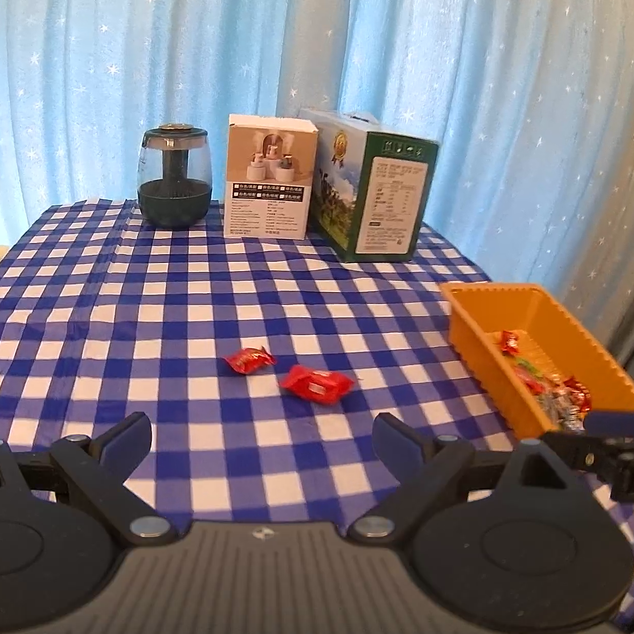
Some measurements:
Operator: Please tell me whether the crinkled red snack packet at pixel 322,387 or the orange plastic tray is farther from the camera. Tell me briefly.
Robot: The orange plastic tray is the more distant one.
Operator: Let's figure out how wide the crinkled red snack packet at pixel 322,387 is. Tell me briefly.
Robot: Probably around 2.8 centimetres.
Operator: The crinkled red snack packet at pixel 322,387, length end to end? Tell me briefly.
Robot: It measures roughly 5.9 centimetres.
